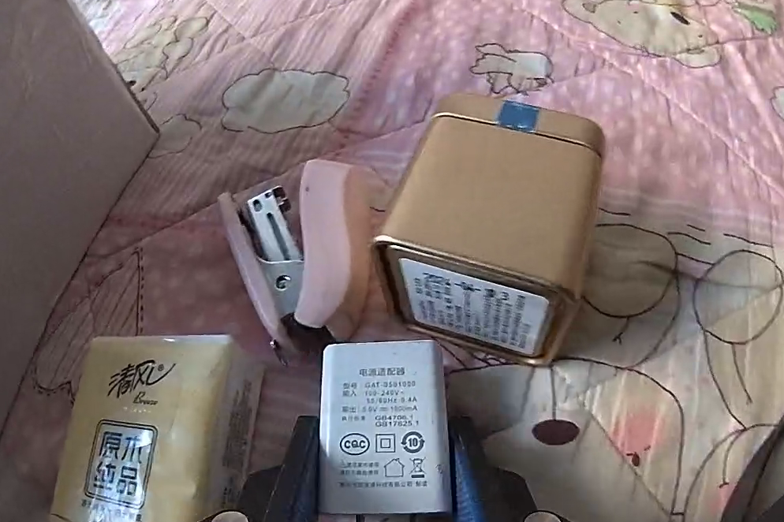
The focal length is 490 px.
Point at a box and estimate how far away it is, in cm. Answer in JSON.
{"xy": [480, 247], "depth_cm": 10.0}
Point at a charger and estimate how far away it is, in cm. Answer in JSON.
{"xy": [384, 404], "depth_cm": 11.2}
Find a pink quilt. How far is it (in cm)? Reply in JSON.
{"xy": [761, 140], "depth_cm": 14.9}
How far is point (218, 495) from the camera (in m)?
0.113
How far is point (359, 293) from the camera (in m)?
0.137
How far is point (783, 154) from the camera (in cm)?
14.4
